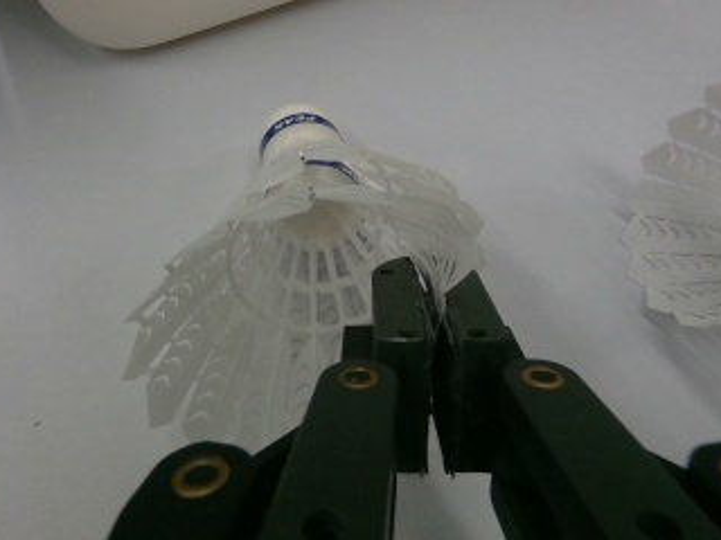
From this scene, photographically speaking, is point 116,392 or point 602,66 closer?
point 116,392

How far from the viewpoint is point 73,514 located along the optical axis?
111mm

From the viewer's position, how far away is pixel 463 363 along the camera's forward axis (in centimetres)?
7.3

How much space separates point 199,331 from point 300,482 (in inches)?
2.93

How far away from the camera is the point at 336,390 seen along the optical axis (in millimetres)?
68

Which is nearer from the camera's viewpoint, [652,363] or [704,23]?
[652,363]

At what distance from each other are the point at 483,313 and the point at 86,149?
0.156 m

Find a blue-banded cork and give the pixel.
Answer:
(298, 131)

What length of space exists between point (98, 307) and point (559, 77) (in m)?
0.180

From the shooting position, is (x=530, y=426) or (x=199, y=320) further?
(x=199, y=320)

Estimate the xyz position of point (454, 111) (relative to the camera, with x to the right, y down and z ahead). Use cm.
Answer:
(3.4, -5.8, 17.8)

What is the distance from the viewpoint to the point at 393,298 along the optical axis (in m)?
0.088

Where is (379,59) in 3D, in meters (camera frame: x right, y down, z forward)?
(0.008, -0.084, 0.195)

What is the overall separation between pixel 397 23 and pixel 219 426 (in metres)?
0.180

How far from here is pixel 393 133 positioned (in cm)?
17.3

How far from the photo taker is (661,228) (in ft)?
0.483

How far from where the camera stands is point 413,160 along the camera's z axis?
166 mm

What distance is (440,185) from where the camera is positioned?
0.159 meters
